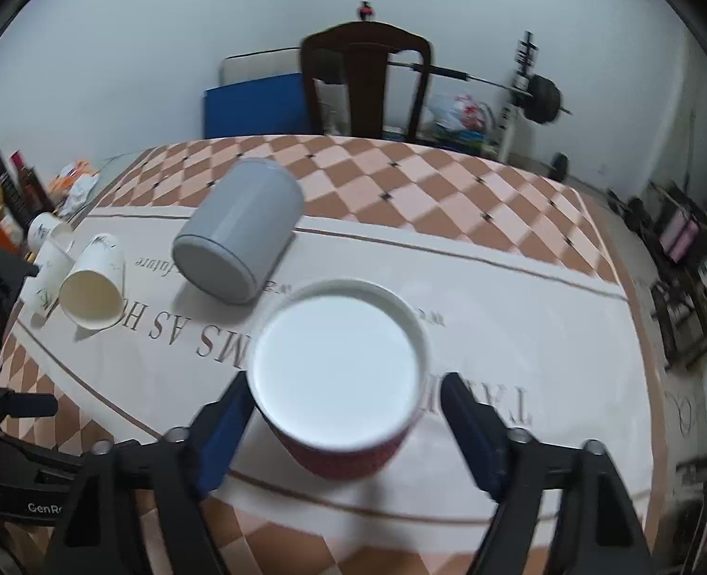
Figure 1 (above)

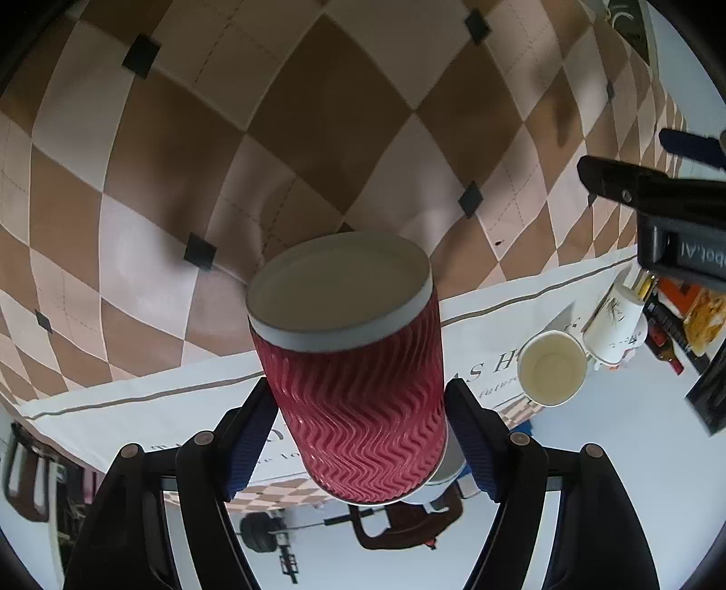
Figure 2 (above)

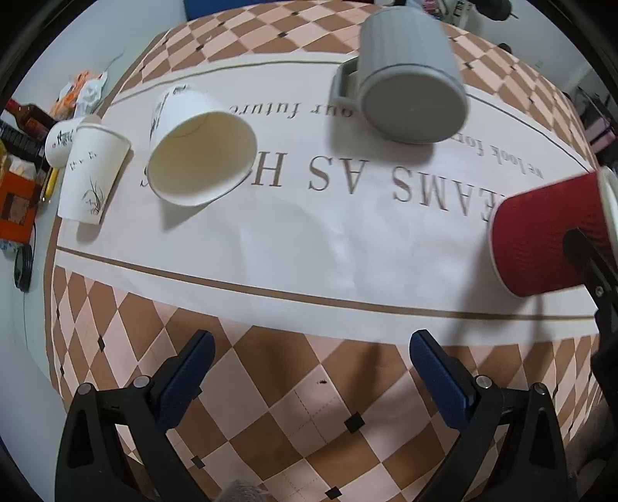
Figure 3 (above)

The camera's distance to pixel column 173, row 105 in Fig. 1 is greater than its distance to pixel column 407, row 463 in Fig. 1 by 24.5 inches.
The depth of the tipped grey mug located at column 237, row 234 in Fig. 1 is 6.8 inches.
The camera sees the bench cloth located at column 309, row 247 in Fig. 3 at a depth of 6.0 inches.
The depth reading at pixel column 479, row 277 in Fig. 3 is 5.5 inches.
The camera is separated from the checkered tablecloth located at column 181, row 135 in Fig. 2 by 2.4 inches.
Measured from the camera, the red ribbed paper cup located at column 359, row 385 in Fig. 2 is 3.2 inches away.
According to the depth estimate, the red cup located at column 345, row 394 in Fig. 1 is 3.4 inches from the camera.
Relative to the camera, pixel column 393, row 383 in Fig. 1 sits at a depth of 3.5 inches.
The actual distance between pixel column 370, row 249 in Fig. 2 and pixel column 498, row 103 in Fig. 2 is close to 3.3 inches.
